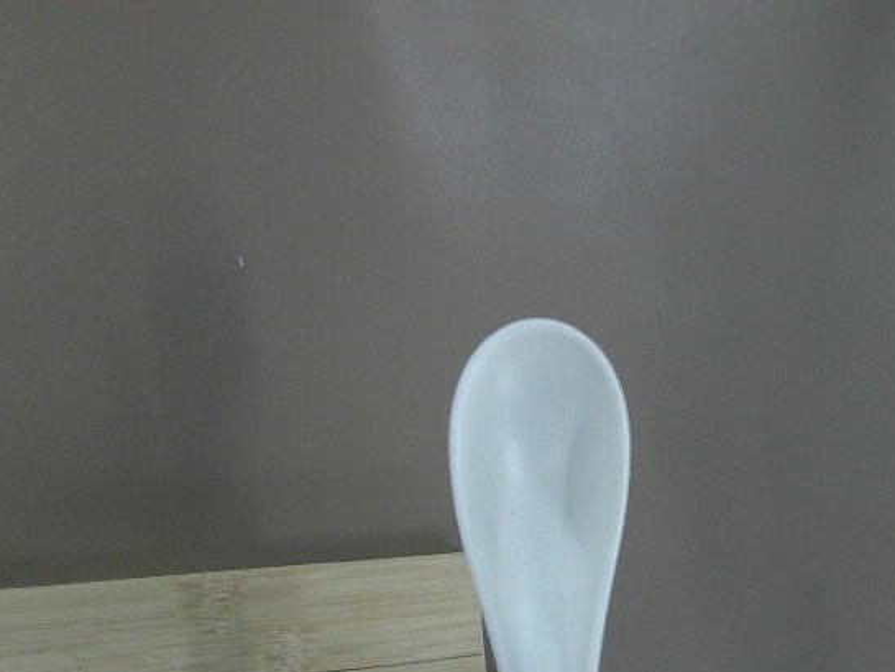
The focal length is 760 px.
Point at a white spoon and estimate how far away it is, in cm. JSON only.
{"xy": [539, 419], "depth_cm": 16.8}
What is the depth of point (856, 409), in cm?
32.2
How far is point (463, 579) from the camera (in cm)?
25.5
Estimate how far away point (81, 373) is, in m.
0.257
